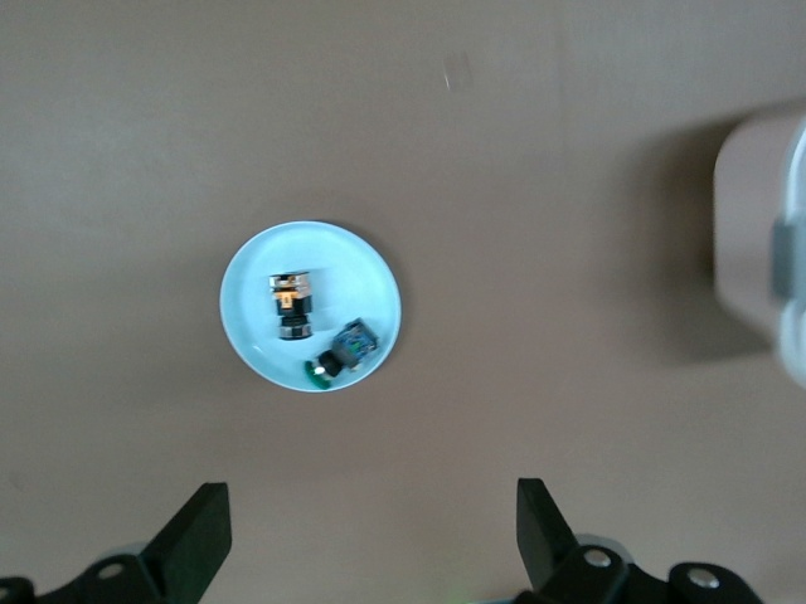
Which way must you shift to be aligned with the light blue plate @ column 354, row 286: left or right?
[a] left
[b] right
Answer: [a]
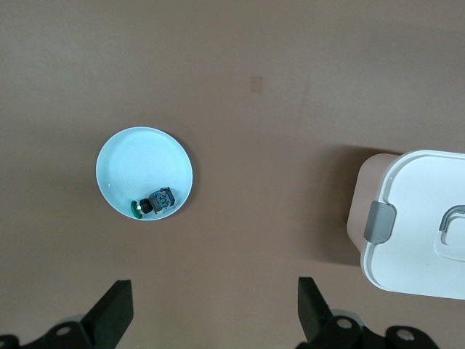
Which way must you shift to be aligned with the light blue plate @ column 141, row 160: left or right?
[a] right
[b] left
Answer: [b]
